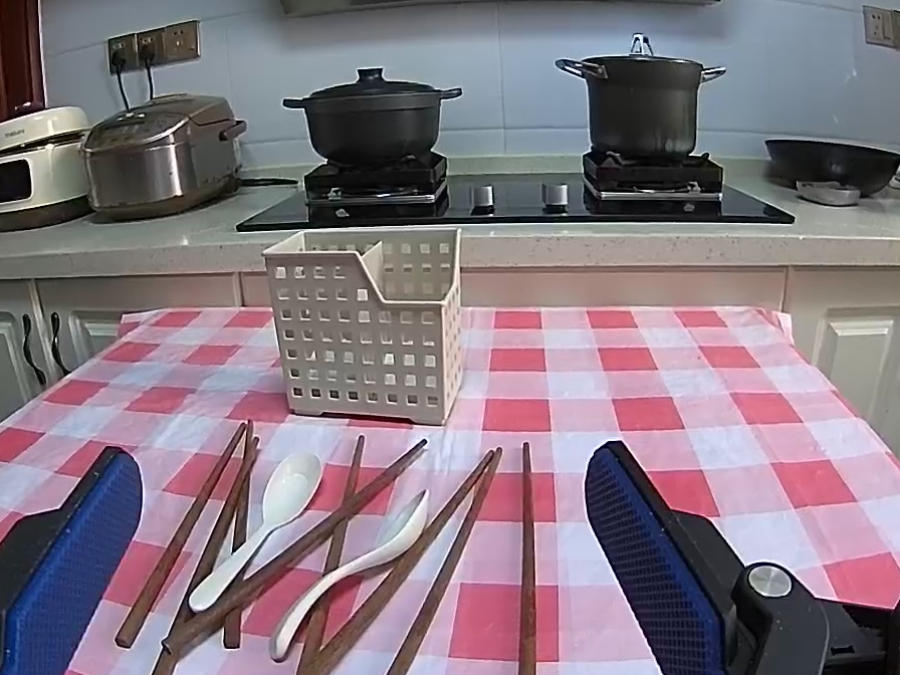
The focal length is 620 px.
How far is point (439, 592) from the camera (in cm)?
31.6
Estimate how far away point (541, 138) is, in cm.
124.9
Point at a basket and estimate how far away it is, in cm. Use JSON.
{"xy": [363, 308], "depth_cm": 48.5}
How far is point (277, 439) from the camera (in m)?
0.500
